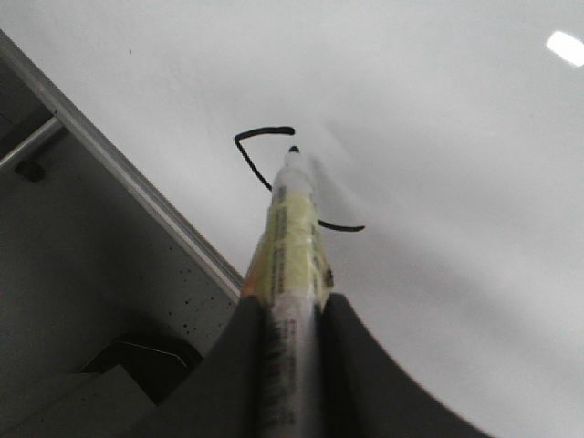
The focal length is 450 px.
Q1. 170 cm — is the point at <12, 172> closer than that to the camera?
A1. Yes

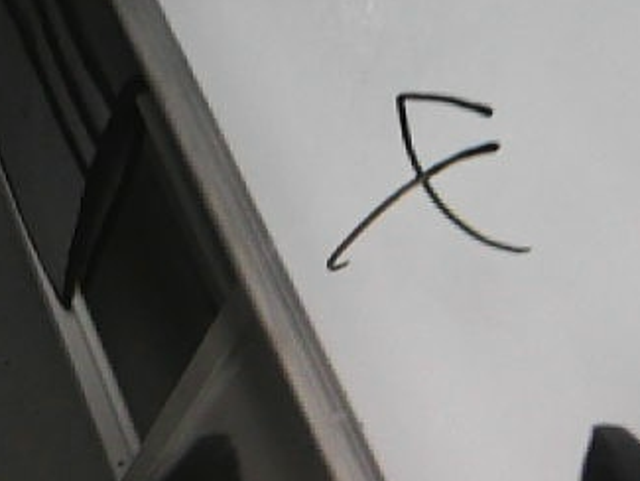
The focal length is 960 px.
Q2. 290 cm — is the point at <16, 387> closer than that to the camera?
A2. Yes

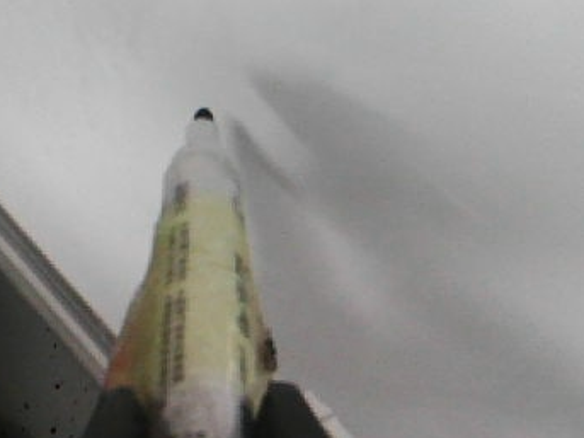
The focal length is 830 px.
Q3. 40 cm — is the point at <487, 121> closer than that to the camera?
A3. Yes

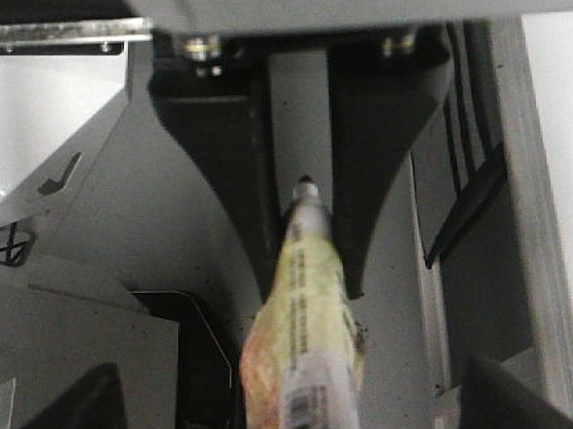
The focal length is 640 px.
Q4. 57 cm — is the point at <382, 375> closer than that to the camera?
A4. No

